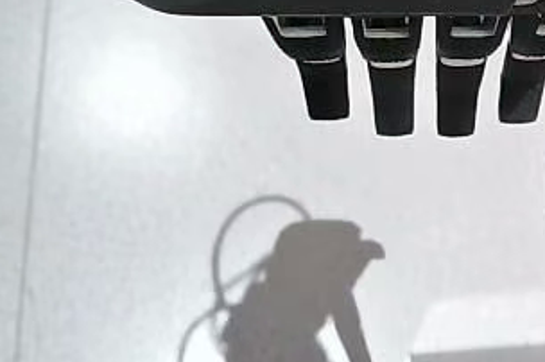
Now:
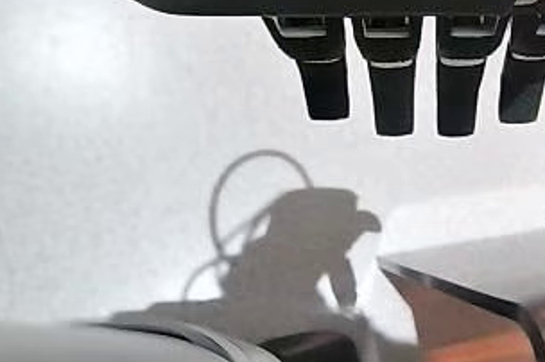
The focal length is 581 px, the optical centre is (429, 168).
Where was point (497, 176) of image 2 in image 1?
[542, 278]
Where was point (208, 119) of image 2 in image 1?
[257, 195]
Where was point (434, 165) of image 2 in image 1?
[478, 261]
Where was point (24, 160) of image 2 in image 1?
[70, 222]
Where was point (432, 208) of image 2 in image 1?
[473, 307]
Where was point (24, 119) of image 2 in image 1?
[77, 181]
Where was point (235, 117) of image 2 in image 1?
[283, 195]
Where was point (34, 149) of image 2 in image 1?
[82, 212]
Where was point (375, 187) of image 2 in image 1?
[416, 279]
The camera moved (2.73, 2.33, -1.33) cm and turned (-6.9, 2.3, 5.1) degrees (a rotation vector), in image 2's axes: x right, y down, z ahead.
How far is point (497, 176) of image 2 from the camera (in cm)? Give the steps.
In image 1: (542, 278)
Lens distortion: small
Corrected for the turn = (542, 278) rotated by (6.9, -2.3, -5.1) degrees = (523, 197)
Shift in x = 523 - 497 = 26 px
Pixels from centre = 523 - 429 = 94 px
Depth = (focal length * move right - pixels from centre * move ahead) / shift = (581 * 2.73 - 94 * (-1.33)) / 26 = (1586.13 - (-125.02)) / 26 = 1711.15 / 26 = 65.8 cm
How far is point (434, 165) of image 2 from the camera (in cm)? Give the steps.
In image 1: (478, 261)
Lens distortion: small
Corrected for the turn = (478, 261) rotated by (6.9, -2.3, -5.1) degrees = (459, 187)
Shift in x = 459 - 434 = 25 px
Pixels from centre = 459 - 429 = 30 px
Depth = (focal length * move right - pixels from centre * move ahead) / shift = (581 * 2.73 - 30 * (-1.33)) / 25 = (1586.13 - (-39.9)) / 25 = 1626.03 / 25 = 65.0 cm
